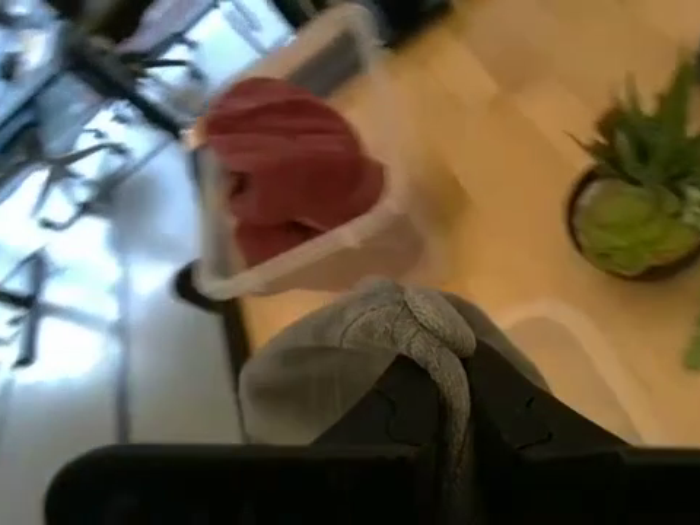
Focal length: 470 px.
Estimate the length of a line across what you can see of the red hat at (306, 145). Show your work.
Real size ≈ 11.8 cm
Edges: (227, 183), (350, 125)
Size in pixels = sqrt((350 - 227)^2 + (183 - 125)^2) = 136 px
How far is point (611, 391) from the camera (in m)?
0.341
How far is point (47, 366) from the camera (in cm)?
223.6
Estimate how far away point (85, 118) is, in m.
2.937
